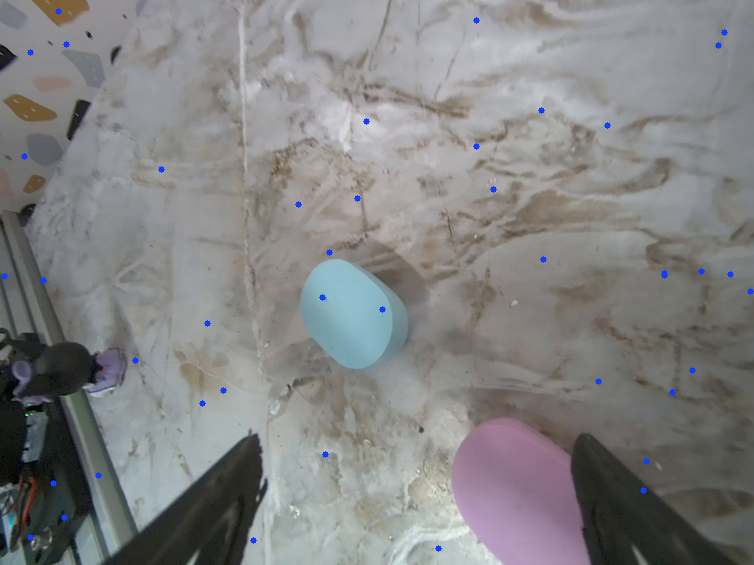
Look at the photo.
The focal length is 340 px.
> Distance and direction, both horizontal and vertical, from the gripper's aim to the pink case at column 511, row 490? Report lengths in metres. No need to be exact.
Right by 0.04 metres / down by 0.04 metres.
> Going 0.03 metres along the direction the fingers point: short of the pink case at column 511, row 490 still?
No.
